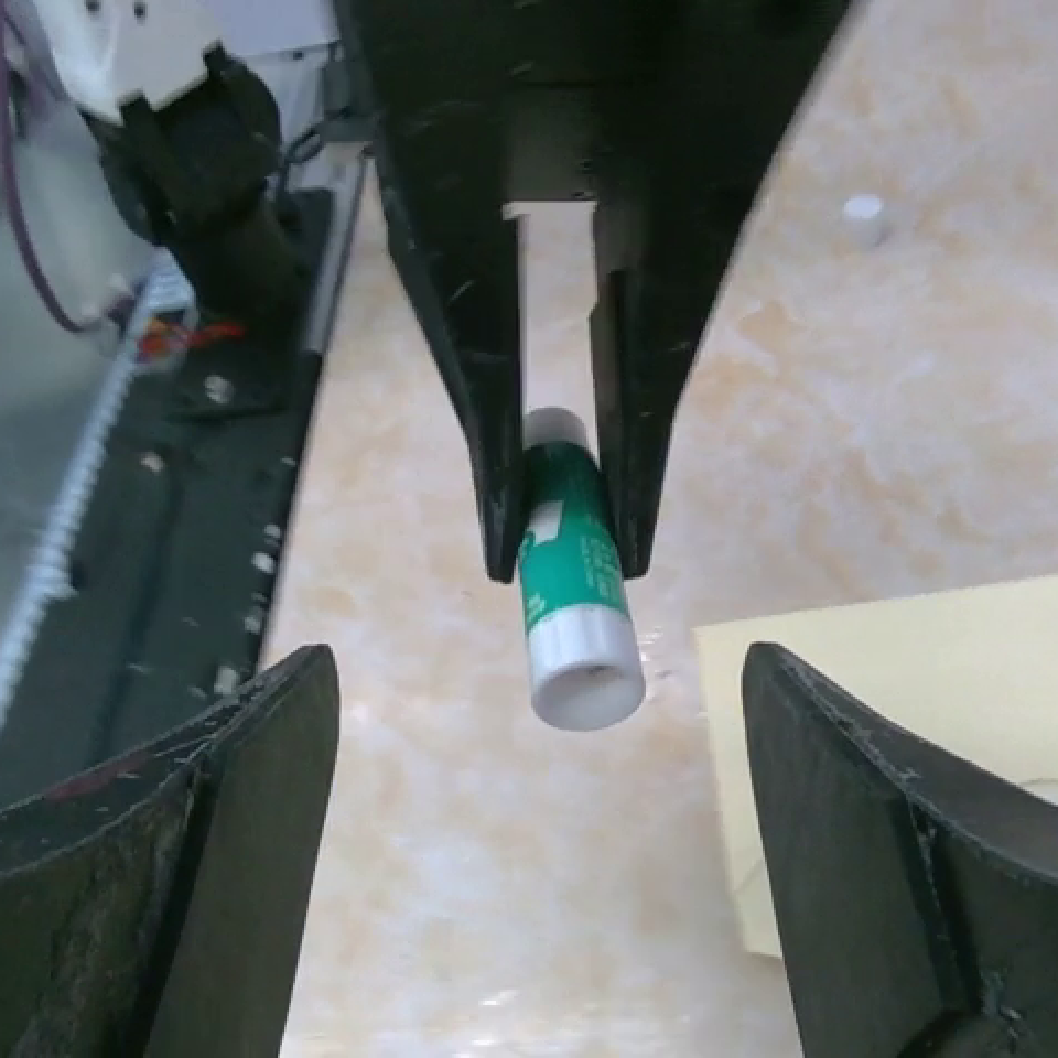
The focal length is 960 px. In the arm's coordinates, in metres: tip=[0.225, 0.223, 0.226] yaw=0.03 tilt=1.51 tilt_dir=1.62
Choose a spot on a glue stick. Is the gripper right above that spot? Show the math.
Glue stick: pixel (583, 638)
Spot straight below the gripper: (557, 699)
Error right in the image ≈ 0.005 m
Error up in the image ≈ 0.009 m
Image right, in the arm's axes = (cos(yaw), sin(yaw)) = (cos(0.03), sin(0.03)) = (1.000, 0.030)
Image up, in the arm's axes = (-sin(yaw), cos(yaw)) = (-0.030, 1.000)
Move = error right × image right + error up × image up = 0.005 × (1.000, 0.030) + 0.009 × (-0.030, 1.000) = (0.005, 0.009) m
New position = tip + move = (0.225, 0.223) + (0.005, 0.009) = (0.230, 0.232) m
Distance to move = √(0.005² + 0.009²) = 0.010 m
Lined up (within 0.02 m)? 0.010 < 0.02, so yes
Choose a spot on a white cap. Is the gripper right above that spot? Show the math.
White cap: pixel (867, 221)
Spot straight below the gripper: (557, 699)
Error right in the image ≈ 0.125 m
Error up in the image ≈ 0.369 m
Image right, in the arm's axes = (cos(yaw), sin(yaw)) = (cos(0.03), sin(0.03)) = (1.000, 0.030)
Image up, in the arm's axes = (-sin(yaw), cos(yaw)) = (-0.030, 1.000)
Move = error right × image right + error up × image up = 0.125 × (1.000, 0.030) + 0.369 × (-0.030, 1.000) = (0.114, 0.373) m
New position = tip + move = (0.225, 0.223) + (0.114, 0.373) = (0.339, 0.596) m
Distance to move = √(0.114² + 0.373²) = 0.390 m
Lined up (within 0.02 m)? 0.390 ≥ 0.02, so no
